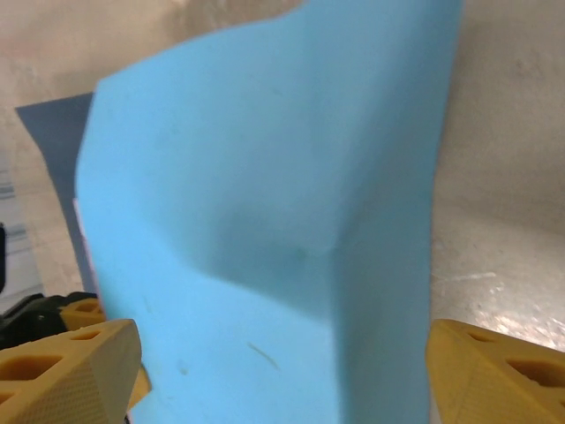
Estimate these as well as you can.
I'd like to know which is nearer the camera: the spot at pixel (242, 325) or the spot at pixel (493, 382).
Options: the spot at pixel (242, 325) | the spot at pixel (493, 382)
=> the spot at pixel (493, 382)
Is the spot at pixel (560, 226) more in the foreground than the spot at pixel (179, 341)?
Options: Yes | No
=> Yes
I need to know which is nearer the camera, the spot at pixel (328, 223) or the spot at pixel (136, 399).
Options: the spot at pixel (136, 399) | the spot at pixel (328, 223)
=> the spot at pixel (328, 223)
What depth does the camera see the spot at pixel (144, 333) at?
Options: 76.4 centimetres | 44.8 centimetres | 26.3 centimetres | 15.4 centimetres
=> 15.4 centimetres
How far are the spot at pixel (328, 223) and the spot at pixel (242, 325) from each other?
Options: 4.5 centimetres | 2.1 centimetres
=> 4.5 centimetres
